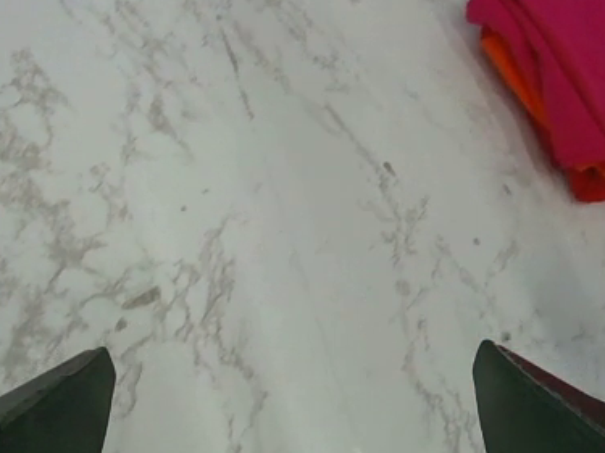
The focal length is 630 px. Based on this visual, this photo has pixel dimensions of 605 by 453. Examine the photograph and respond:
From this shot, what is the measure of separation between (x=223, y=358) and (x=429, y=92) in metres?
0.340

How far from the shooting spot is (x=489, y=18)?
61.5cm

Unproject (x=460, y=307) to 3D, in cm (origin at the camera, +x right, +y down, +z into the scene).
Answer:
(12.2, 6.3, 48.5)

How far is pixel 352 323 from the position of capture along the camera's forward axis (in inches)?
17.04

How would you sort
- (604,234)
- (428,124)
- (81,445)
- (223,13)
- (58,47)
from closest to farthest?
(81,445), (58,47), (223,13), (428,124), (604,234)

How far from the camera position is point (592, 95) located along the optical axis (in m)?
0.568

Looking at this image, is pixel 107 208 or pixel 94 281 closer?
pixel 94 281

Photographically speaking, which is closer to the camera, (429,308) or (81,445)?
(81,445)

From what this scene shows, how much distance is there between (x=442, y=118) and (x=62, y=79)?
0.329 metres

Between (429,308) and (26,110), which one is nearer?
(26,110)

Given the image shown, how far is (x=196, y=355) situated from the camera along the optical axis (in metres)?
0.372

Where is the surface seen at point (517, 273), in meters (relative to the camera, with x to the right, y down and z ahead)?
(0.181, 0.040, 0.532)

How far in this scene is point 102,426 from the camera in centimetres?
13.7

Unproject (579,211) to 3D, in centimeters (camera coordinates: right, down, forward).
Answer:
(26.8, -1.3, 61.4)

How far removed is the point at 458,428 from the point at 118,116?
0.315 meters

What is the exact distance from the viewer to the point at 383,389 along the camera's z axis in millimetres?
417

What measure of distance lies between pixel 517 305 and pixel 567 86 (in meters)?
0.208

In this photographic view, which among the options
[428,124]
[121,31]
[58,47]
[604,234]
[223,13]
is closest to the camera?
[58,47]

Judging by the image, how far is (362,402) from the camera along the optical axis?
1.332ft

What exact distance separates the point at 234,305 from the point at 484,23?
1.295 ft

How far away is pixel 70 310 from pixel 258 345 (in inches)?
4.52

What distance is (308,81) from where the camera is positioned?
530mm

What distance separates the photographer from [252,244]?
1.405 feet
